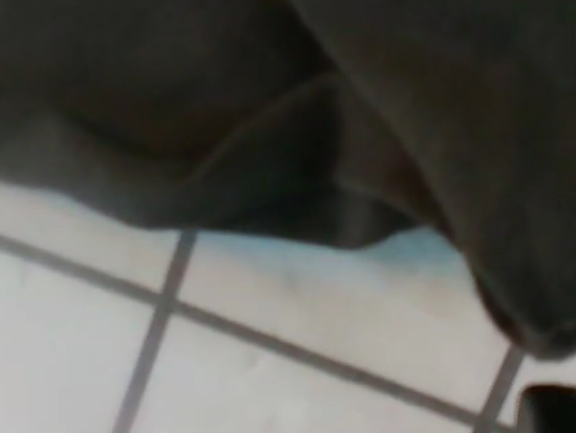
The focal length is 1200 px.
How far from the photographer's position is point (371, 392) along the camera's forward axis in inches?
6.87

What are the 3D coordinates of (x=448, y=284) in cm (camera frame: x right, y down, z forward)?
(2.3, 0.9, 16.9)

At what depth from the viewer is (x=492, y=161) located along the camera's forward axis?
0.462 ft

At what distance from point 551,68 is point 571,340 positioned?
0.107ft

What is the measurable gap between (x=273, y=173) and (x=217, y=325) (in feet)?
0.09

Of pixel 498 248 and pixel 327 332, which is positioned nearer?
pixel 498 248

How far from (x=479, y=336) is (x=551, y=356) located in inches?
1.06

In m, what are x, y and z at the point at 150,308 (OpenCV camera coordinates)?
(-0.020, 0.013, 0.177)

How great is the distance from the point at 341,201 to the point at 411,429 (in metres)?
0.04

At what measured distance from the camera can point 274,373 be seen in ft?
0.58

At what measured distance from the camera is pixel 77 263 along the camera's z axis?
0.18 meters

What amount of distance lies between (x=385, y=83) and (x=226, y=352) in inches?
2.09

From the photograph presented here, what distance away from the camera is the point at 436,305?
0.17m

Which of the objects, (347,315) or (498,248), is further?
(347,315)

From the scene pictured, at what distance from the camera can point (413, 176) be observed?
5.87 inches

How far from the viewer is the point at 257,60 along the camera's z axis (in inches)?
6.33

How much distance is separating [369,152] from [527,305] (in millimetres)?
31

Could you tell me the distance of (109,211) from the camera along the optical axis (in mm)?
164

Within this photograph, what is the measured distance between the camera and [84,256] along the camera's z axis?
0.18m

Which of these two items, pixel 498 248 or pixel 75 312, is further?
pixel 75 312

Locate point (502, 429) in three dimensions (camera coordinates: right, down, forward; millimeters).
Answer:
(30, 30, 173)
